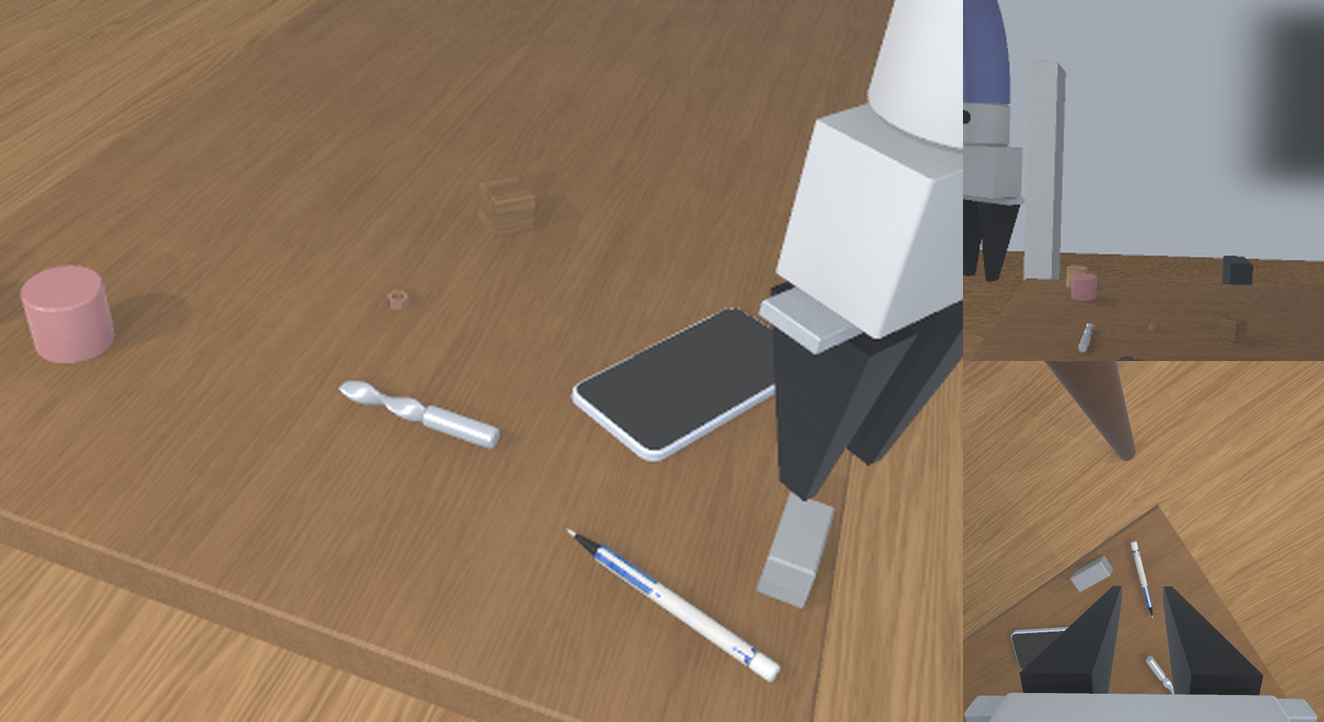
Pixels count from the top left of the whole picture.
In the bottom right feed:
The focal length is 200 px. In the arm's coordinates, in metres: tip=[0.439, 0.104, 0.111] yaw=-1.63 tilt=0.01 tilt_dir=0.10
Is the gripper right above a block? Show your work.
Block: pixel (1091, 574)
Going straight down, the gripper lands at: (1143, 542)
Error right in the image ≈ -0.068 m
Error up in the image ≈ -0.036 m
Image right, in the arm's axes = (cos(yaw), sin(yaw)) = (cos(-1.63), sin(-1.63)) = (-0.059, -0.998)
Image up, in the arm's axes = (-sin(yaw), cos(yaw)) = (0.998, -0.059)
Move = error right * image right + error up * image up = -0.068 * (-0.059, -0.998) + (-0.036) * (0.998, -0.059) = (-0.032, 0.070) m
New position = tip + move = (0.439, 0.104) + (-0.032, 0.070) = (0.407, 0.174) m
Length of the move = sqrt((-0.032)^2 + 0.070^2) = 0.077 m
Lined up (within 0.02 m)? 0.077 >= 0.02, so no
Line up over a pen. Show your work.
Pen: pixel (1141, 576)
Going straight down, the gripper lands at: (1143, 542)
Error right in the image ≈ -0.001 m
Error up in the image ≈ -0.047 m
Image right, in the arm's axes = (cos(yaw), sin(yaw)) = (cos(-1.63), sin(-1.63)) = (-0.059, -0.998)
Image up, in the arm's axes = (-sin(yaw), cos(yaw)) = (0.998, -0.059)
Move = error right * image right + error up * image up = -0.001 * (-0.059, -0.998) + (-0.047) * (0.998, -0.059) = (-0.047, 0.004) m
New position = tip + move = (0.439, 0.104) + (-0.047, 0.004) = (0.392, 0.108) m
Length of the move = sqrt((-0.047)^2 + 0.004^2) = 0.047 m
Lined up already (within 0.02 m)? 0.047 >= 0.02, so no
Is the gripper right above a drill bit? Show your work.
Drill bit: pixel (1159, 673)
Going straight down, the gripper lands at: (1143, 542)
Error right in the image ≈ 0.030 m
Error up in the image ≈ -0.217 m
Image right, in the arm's axes = (cos(yaw), sin(yaw)) = (cos(-1.63), sin(-1.63)) = (-0.059, -0.998)
Image up, in the arm's axes = (-sin(yaw), cos(yaw)) = (0.998, -0.059)
Move = error right * image right + error up * image up = 0.030 * (-0.059, -0.998) + (-0.217) * (0.998, -0.059) = (-0.218, -0.017) m
New position = tip + move = (0.439, 0.104) + (-0.218, -0.017) = (0.221, 0.087) m
Length of the move = sqrt((-0.218)^2 + (-0.017)^2) = 0.219 m
Lined up (within 0.02 m)? 0.219 >= 0.02, so no
